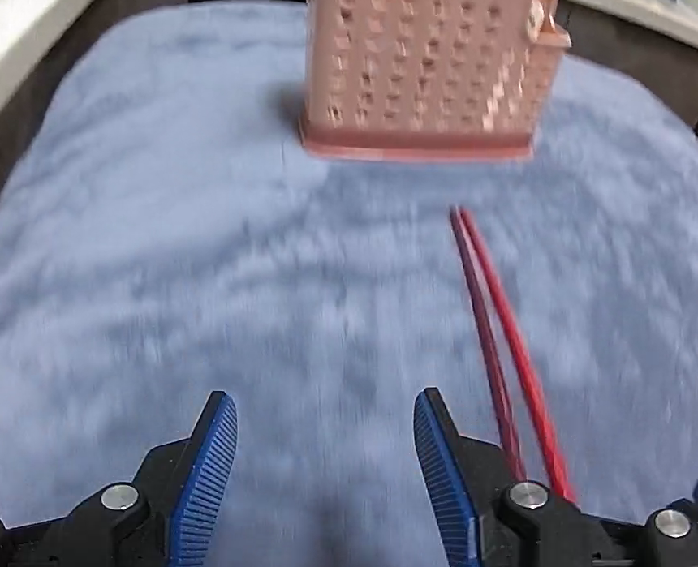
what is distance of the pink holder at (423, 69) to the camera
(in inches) roughly 11.9 inches
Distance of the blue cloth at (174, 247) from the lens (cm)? roughly 26.8 centimetres
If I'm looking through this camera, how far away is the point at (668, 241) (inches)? roughly 13.1 inches
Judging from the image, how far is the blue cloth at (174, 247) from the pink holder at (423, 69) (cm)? roughly 19.2 centimetres
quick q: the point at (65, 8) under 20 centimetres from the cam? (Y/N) N
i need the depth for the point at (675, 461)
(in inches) roughly 8.7 inches
